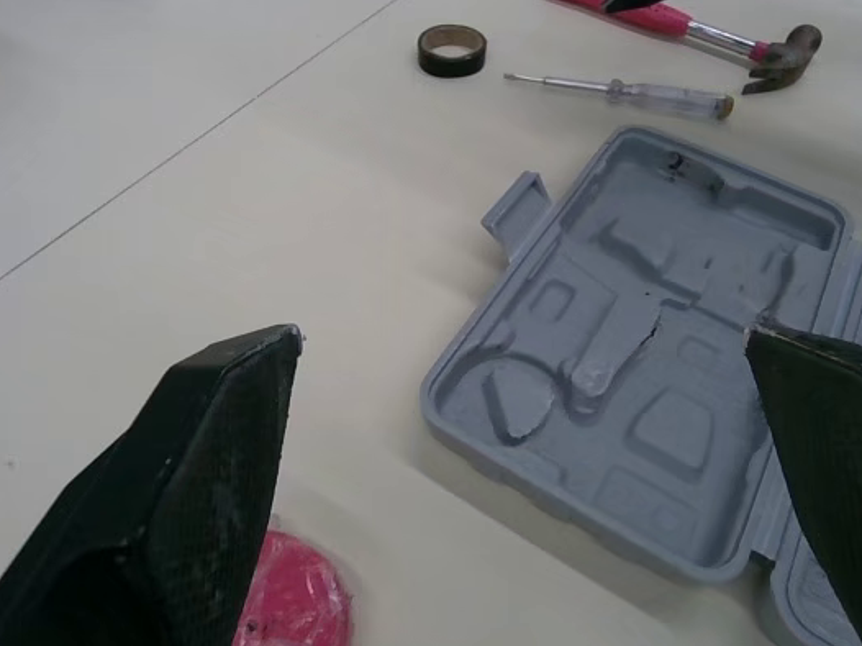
1. Please determine how far apart the hammer @ (782, 61) and the black tape roll @ (440, 64) are. Answer in centimeters. A rough figure will do.
21 cm
2. The black tape roll: how wide? Answer in centimeters. A rough figure will do.
4 cm
